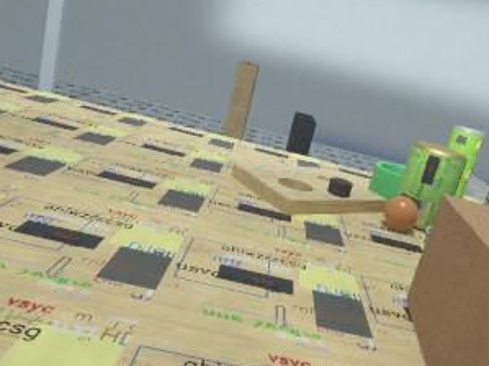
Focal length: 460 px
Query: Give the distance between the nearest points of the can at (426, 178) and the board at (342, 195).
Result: Approximately 0.7 cm
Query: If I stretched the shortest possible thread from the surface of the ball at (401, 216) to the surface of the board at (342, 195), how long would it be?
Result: Approximately 2.7 cm
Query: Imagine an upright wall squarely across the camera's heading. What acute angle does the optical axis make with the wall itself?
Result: Approximately 73 degrees
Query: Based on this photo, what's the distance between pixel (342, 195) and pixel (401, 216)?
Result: Approximately 8.0 cm
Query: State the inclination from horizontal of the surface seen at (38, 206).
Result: Approximately 0 degrees
